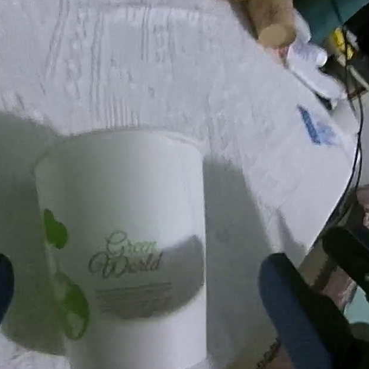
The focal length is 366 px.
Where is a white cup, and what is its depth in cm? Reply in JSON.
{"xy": [125, 253], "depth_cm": 11.1}
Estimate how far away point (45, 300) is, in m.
0.146
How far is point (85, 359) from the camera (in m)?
0.112
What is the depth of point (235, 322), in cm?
21.0
